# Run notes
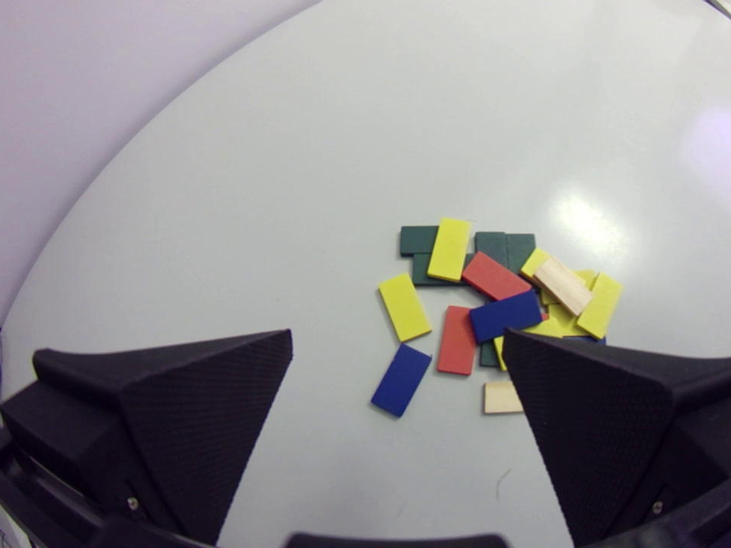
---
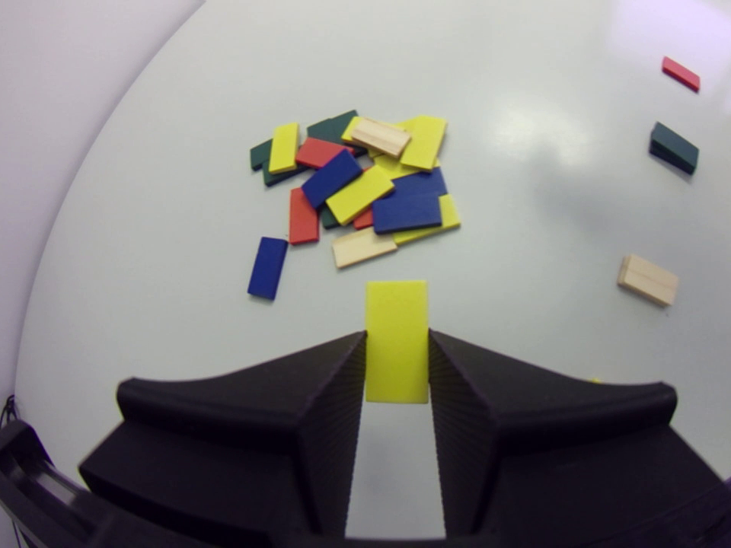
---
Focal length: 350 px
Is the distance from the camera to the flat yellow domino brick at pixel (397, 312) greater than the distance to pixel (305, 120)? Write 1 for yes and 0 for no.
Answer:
0
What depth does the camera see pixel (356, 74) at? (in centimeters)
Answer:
Roughly 26.1 cm.
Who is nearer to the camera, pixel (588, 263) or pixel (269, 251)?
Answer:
That's pixel (588, 263).
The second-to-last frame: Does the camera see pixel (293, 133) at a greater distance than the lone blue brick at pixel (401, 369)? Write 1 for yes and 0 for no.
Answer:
1
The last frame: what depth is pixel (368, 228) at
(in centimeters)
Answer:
21.8 cm, roughly.
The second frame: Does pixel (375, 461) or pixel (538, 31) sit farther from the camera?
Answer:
Pixel (538, 31) is further.
